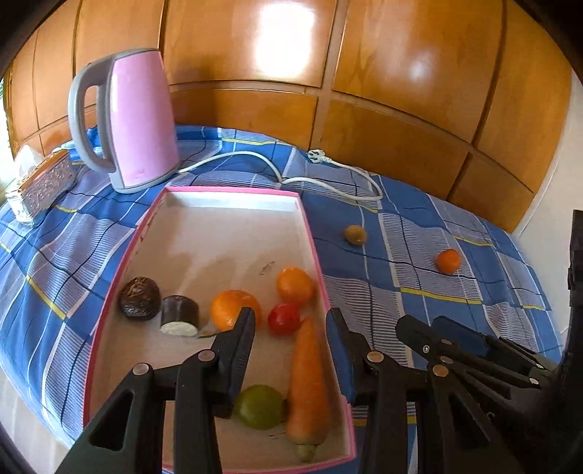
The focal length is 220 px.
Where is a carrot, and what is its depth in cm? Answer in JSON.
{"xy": [308, 379], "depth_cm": 13.8}
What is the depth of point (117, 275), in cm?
15.8
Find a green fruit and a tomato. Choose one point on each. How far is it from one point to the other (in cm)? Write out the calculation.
Green fruit: at (259, 407), depth ≈ 11.6 cm
Tomato: at (284, 319), depth ≈ 16.7 cm
Gap in the image plane ≈ 4.8 cm
Depth gap = 16.7 − 11.6 = 5.1 cm
Distance = √(gap in the image plane² + depth gap²) = √(4.8² + 5.1²) = 7.0 cm
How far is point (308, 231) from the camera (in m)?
0.241
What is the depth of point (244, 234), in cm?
26.1
